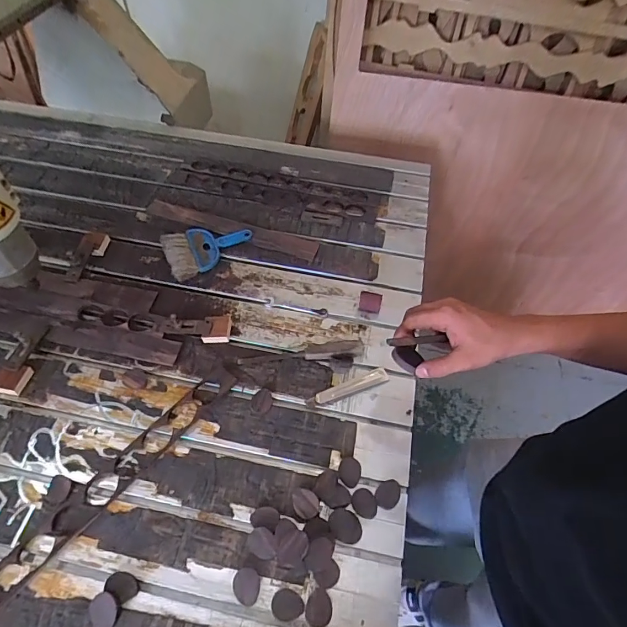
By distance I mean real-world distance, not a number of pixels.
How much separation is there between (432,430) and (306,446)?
35.91 inches

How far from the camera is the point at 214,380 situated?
74.3 centimetres

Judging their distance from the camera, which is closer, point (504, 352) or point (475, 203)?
point (504, 352)

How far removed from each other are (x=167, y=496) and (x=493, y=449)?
53.8cm

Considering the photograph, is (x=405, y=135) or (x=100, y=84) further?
(x=405, y=135)

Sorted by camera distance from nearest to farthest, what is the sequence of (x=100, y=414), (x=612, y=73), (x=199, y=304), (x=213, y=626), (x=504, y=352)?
(x=504, y=352), (x=213, y=626), (x=100, y=414), (x=199, y=304), (x=612, y=73)

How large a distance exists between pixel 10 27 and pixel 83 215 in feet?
1.210

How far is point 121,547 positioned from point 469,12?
1.569m

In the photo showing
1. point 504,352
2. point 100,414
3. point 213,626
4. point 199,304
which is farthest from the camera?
point 199,304

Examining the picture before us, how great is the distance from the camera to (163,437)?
2.249 ft

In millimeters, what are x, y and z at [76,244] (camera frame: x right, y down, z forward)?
(-519, -150, 910)

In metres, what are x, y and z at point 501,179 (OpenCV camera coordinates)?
(0.611, -0.436, 1.347)

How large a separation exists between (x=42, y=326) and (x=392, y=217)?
2.577 feet

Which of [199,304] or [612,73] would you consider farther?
[612,73]

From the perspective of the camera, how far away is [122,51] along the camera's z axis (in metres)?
1.067

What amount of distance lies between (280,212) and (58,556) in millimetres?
763

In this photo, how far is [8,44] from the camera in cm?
162.3

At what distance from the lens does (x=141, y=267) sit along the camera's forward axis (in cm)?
89.1

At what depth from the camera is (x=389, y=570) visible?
0.593m

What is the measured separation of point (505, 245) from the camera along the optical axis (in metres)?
1.529

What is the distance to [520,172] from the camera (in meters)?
1.325

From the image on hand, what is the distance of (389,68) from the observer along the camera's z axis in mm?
1360

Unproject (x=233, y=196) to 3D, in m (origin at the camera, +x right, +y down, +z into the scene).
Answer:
(-0.199, -0.291, 1.031)
